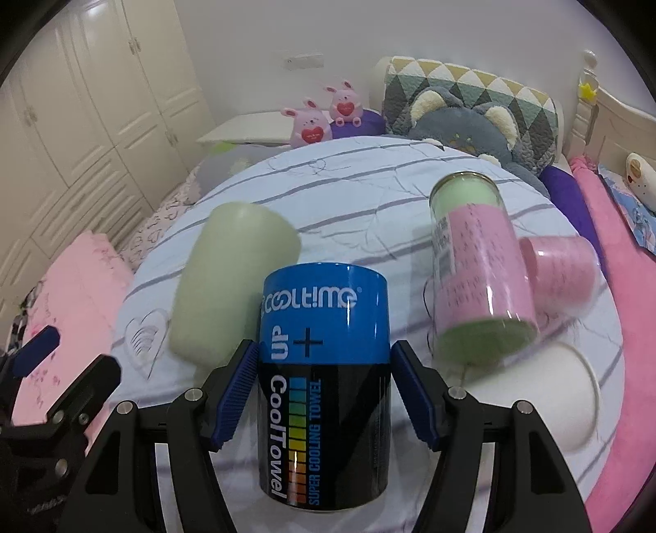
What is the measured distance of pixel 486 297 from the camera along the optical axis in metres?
0.11

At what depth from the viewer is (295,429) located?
0.269ft

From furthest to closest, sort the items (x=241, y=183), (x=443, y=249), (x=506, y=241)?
(x=241, y=183), (x=443, y=249), (x=506, y=241)

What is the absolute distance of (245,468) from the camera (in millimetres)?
124

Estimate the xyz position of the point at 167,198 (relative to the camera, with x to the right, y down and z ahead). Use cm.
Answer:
(-114.5, -60.9, 153.3)

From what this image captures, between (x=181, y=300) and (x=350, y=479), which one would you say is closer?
(x=350, y=479)

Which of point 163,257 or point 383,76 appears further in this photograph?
point 383,76

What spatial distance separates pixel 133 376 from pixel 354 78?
1297 millimetres

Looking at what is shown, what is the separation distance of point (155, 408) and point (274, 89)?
5.220ft

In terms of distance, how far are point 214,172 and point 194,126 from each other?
3.014ft

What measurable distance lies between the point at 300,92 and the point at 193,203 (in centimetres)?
82.7

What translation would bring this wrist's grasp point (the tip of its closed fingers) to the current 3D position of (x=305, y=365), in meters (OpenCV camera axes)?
(-0.008, -0.005, -0.039)

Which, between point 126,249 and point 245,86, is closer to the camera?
point 126,249

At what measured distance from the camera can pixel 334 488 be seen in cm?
7.3

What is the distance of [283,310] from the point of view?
0.10m

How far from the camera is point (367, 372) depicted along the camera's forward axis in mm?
93

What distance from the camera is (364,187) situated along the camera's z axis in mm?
264

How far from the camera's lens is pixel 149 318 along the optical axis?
0.20 metres

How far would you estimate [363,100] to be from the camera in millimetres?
906

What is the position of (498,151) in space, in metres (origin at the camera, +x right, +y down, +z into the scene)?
(0.514, -0.383, 0.539)

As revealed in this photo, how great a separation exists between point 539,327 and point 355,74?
4.044 ft

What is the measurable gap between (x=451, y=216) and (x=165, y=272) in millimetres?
272

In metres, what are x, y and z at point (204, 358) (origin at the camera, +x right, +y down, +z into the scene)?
(-0.064, 0.041, 0.120)

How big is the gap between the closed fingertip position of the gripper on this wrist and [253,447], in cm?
8.4

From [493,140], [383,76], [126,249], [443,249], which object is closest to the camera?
[443,249]

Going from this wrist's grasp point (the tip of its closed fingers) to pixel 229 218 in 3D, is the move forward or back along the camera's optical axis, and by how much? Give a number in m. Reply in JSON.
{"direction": "forward", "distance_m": 0.023}

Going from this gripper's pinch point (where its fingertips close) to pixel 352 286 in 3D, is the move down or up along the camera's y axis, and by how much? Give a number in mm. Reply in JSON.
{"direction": "up", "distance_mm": 34}
